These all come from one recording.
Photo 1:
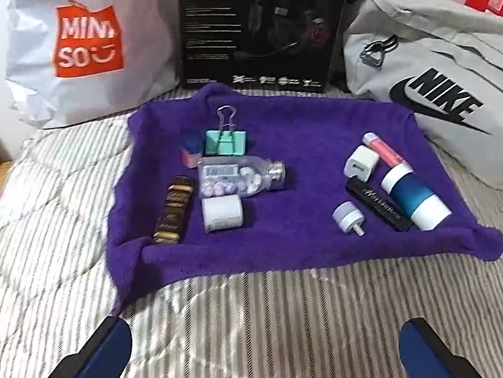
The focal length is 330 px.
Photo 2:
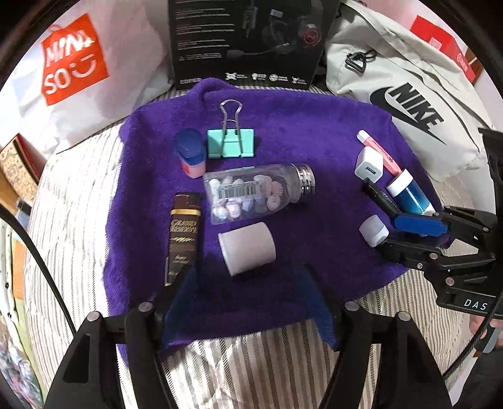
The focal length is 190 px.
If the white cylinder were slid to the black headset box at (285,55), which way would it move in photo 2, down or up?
up
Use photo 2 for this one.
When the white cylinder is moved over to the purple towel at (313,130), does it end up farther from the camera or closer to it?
farther
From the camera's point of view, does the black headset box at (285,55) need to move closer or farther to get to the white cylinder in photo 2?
closer
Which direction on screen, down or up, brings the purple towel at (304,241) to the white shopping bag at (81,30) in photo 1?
up
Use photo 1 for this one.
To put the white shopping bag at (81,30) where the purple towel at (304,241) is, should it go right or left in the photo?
right
